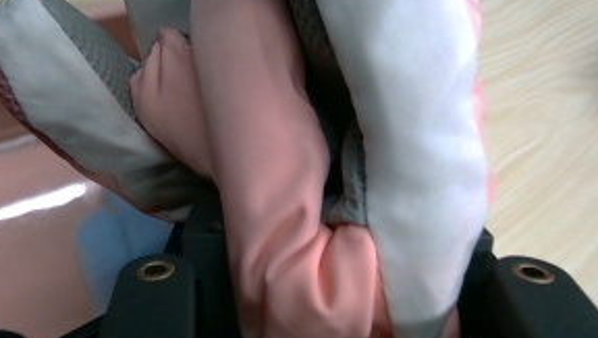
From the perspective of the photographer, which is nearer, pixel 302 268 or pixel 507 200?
pixel 302 268

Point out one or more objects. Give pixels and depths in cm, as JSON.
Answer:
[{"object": "bunched fabric", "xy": [324, 231], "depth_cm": 7.3}]

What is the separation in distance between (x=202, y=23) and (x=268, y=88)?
0.053ft

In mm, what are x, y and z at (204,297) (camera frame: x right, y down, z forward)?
(-17, 23, 78)

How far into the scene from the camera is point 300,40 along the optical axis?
0.245 ft

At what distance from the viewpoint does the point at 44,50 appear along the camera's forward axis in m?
0.08

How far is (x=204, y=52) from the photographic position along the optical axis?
2.91 inches

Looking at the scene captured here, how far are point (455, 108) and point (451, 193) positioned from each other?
1.3 cm

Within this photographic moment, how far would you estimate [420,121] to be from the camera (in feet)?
0.21

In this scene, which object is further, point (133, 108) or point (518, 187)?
point (518, 187)

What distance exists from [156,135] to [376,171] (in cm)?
4.2

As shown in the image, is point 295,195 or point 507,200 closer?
point 295,195

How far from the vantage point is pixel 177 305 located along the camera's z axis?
6.3 cm

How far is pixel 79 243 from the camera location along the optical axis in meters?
0.19

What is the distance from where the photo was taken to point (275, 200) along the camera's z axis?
7.2 cm

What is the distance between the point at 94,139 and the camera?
87mm

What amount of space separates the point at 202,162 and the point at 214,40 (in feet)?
0.07

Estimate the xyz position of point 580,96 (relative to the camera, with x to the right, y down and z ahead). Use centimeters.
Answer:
(25.6, -6.6, 42.1)
